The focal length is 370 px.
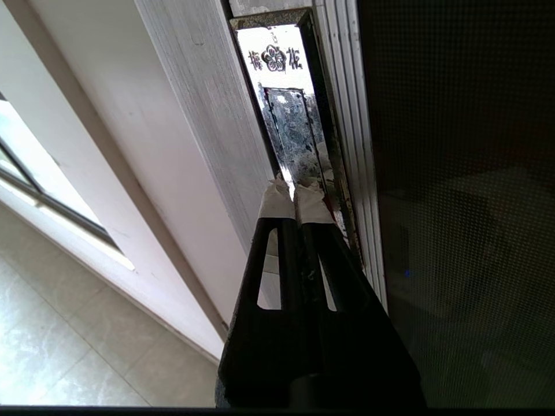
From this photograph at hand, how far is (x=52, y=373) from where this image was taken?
185.5 cm

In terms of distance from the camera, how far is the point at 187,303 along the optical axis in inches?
47.93

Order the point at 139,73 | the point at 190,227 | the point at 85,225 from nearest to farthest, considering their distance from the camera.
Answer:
the point at 139,73 → the point at 190,227 → the point at 85,225

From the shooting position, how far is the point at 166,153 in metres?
0.627

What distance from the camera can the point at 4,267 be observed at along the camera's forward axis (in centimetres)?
264.2

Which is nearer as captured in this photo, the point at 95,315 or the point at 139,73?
the point at 139,73

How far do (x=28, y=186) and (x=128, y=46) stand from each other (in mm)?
2182

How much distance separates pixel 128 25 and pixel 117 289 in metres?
1.915

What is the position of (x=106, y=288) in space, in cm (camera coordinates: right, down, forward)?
(-100.4, 47.4, 217.0)

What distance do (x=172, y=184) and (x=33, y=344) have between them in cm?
193.2

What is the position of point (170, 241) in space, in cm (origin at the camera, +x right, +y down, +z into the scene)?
(-27.7, 8.7, 96.3)

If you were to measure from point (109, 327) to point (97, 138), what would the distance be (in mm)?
1523

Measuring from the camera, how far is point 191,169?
1.998ft

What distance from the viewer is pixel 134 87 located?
54.4 centimetres

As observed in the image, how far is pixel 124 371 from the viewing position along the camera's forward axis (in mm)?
1735

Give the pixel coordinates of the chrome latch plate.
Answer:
(290,126)

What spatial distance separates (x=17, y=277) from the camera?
2.516m

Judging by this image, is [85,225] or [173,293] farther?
[85,225]
